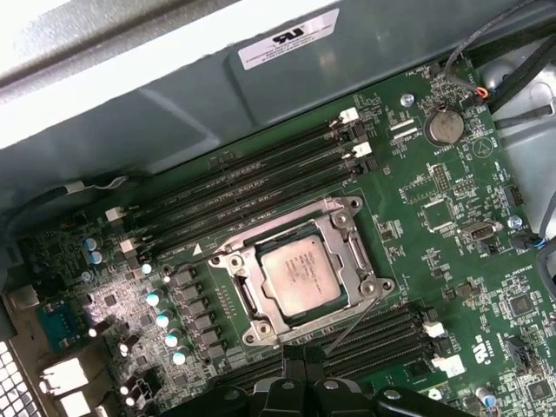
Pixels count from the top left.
Let me check the distance from the case wall at (129, 79) to the point at (208, 14). [inches]
0.7 inches

The cpu at (301, 267) — depth? [inches]
8.2 inches

Give the 3D distance separating the cpu at (301, 267) and the point at (201, 90). [inches]
5.0 inches

Would you say the case wall at (129, 79) lies more than 1 inch from where the camera is? Reply YES or NO.
YES

